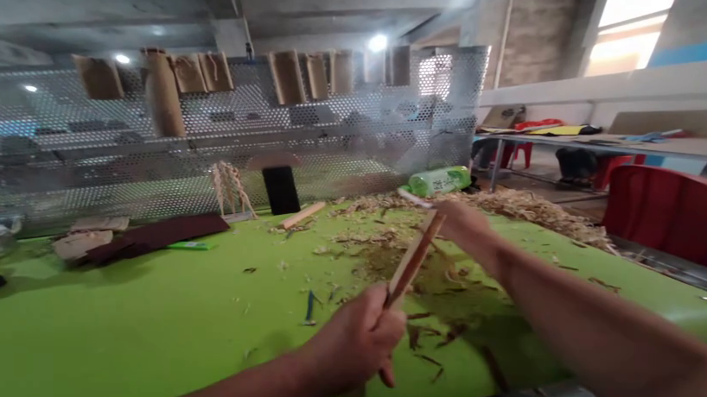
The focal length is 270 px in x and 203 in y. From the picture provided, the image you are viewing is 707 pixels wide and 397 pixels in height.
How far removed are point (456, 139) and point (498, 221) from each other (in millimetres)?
363

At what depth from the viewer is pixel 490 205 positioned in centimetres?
73.5

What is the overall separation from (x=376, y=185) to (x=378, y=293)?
0.686m

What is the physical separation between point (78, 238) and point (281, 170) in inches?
20.99

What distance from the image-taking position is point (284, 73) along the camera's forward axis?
619 millimetres

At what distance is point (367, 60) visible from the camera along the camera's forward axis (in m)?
6.681

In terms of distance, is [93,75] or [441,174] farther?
[441,174]

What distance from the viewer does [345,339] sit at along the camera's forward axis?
22.7 centimetres

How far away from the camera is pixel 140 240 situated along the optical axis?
568mm

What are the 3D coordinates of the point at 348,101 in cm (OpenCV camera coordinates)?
(-14.9, -306.5, 657.6)

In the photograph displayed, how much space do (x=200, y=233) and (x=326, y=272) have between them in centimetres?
36.4

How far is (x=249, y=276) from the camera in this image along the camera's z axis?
18.11 inches

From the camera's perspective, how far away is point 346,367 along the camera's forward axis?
0.218 meters

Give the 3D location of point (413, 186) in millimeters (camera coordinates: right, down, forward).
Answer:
(177, -48, 853)

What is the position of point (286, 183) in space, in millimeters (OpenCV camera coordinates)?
(-184, -53, 728)

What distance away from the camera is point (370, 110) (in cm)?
543.8

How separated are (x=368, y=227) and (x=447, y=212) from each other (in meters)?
0.212

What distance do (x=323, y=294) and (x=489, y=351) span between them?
21.3 cm

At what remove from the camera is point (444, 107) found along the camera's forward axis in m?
0.813

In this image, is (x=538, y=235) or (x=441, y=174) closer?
(x=538, y=235)
